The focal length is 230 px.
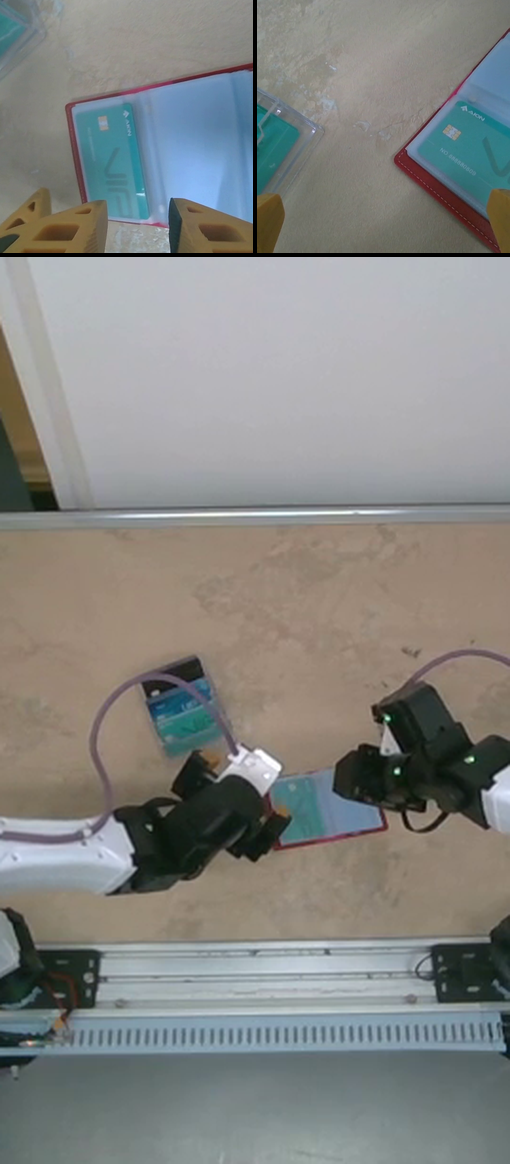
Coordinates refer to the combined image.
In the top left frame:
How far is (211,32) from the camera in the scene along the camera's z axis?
135mm

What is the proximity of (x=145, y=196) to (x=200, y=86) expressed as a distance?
8.7cm

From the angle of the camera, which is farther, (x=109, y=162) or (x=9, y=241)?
(x=109, y=162)

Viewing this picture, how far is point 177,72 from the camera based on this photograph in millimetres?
150

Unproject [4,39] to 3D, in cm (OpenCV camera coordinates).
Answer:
(-12.1, -8.6, 23.1)

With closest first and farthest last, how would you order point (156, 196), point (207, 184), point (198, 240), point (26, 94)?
point (198, 240), point (207, 184), point (156, 196), point (26, 94)

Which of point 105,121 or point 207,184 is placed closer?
point 207,184

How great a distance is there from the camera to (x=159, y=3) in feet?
0.497

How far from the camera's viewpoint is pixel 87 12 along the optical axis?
0.613ft

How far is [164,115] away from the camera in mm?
150

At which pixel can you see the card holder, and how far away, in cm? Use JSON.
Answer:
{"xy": [197, 151], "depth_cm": 14.1}

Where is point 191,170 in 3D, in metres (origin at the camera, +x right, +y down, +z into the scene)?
(0.042, 0.028, 0.145)

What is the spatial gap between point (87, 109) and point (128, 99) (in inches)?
1.57

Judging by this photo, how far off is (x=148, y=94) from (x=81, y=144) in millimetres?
75

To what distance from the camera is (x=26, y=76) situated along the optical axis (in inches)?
9.50

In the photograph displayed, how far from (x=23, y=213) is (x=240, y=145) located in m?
0.139

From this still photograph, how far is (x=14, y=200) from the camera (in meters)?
0.285

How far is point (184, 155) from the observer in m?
0.146
